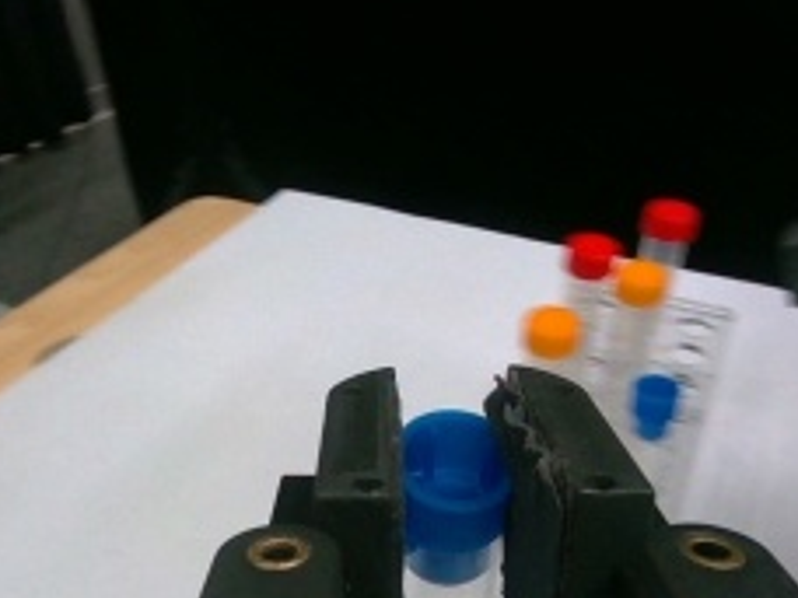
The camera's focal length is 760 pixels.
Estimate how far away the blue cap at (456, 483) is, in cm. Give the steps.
Real span ≈ 2.2 cm
Edges: (456, 410), (456, 582)
Apparent span = 582 − 410 = 172 px
Distance from the camera = focal length × real span ÷ apparent span = 760 × 2.2 ÷ 172 = 9.7 cm
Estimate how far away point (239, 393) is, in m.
0.45
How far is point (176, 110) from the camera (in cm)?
137.3
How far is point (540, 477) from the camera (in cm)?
8.1
